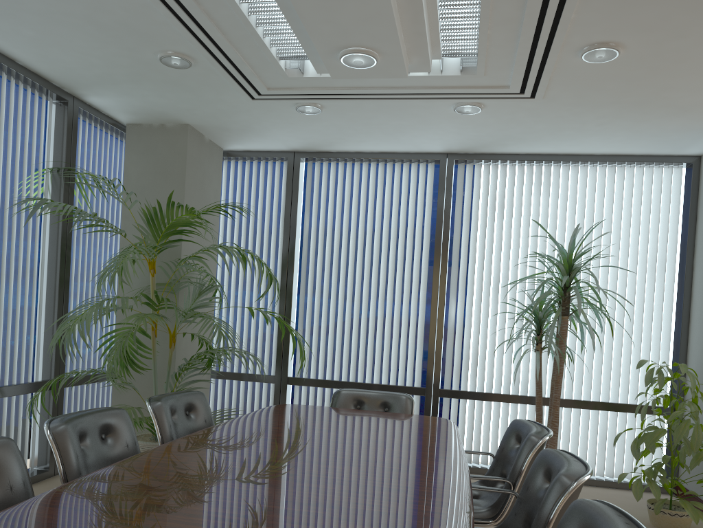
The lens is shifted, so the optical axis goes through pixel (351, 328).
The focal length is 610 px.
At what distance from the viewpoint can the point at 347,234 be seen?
606 centimetres

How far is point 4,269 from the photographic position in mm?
4356

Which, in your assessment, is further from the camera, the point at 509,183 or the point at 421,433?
the point at 509,183

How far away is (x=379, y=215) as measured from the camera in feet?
19.7

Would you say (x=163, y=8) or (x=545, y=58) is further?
(x=545, y=58)

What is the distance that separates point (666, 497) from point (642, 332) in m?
1.48

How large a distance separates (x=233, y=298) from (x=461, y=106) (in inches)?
119

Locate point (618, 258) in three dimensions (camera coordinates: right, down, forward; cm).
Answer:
(248, -64, 560)

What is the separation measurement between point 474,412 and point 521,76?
3.13 meters

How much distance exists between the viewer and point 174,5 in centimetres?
324

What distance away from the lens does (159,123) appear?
17.7 feet

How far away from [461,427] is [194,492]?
13.3ft

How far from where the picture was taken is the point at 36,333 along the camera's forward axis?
15.7ft

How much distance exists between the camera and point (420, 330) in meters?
5.96

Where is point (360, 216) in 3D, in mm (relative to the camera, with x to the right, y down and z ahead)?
(86, -1126, 6080)

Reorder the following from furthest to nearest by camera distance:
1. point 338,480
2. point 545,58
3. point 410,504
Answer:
1. point 545,58
2. point 338,480
3. point 410,504

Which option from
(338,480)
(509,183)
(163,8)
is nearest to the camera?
(338,480)

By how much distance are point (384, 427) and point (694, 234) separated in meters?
3.60

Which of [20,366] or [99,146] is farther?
[99,146]

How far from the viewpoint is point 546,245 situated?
19.0ft

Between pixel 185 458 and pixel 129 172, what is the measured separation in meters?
3.63

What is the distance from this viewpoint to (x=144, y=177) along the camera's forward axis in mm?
5438

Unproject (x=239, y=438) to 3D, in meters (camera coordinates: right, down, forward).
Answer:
(-0.59, 0.58, 3.18)
